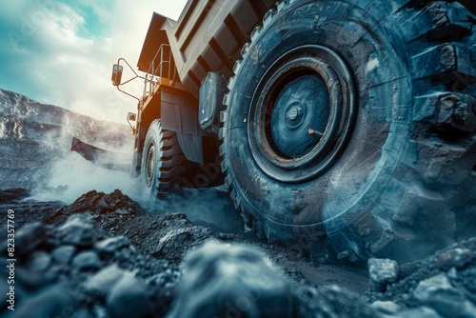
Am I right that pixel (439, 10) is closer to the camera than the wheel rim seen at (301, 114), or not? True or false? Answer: true
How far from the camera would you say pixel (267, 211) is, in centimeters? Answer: 234.3
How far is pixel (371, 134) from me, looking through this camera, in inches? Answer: 72.1
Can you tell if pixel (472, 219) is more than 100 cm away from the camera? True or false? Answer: true
